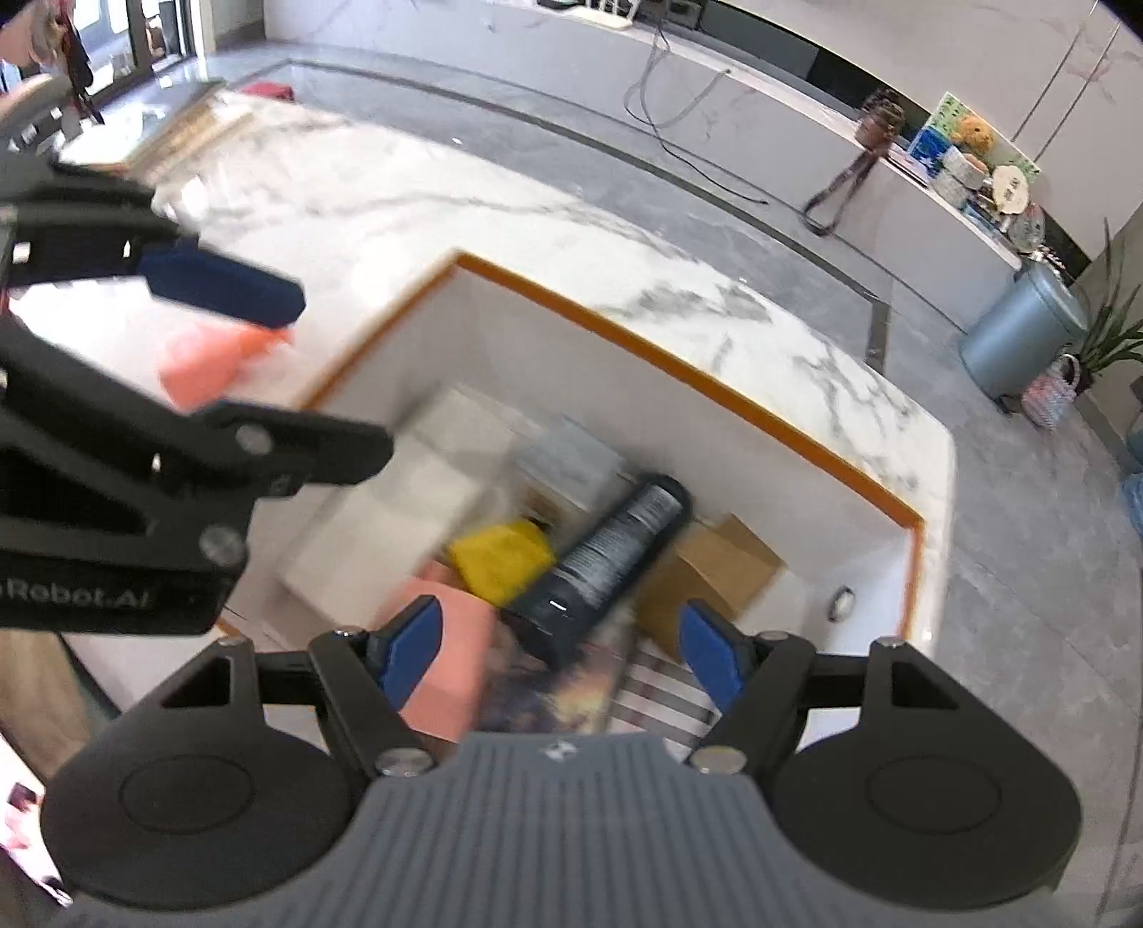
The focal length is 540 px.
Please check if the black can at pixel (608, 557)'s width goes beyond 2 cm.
Yes.
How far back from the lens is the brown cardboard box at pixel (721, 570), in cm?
24.6 cm.
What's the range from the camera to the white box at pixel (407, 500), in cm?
26.2 cm.
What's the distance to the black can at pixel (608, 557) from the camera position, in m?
0.266 m.
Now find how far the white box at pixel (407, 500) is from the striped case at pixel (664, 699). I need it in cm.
17.0 cm.
